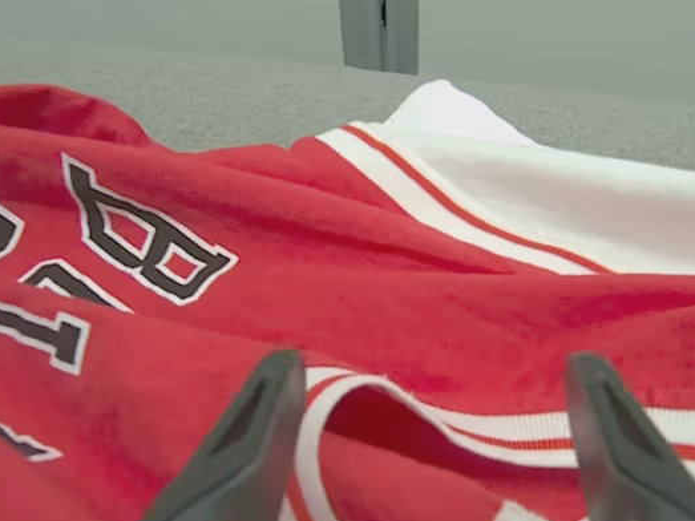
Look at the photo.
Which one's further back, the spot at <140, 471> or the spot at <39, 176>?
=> The spot at <39, 176>
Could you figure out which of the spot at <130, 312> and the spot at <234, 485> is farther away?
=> The spot at <130, 312>
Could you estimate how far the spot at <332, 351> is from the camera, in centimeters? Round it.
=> 17 centimetres
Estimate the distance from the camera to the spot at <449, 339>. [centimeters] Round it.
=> 17 centimetres
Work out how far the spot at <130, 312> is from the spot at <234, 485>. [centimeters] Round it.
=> 11 centimetres
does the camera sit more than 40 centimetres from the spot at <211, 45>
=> Yes
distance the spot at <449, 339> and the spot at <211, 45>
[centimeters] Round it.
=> 59 centimetres
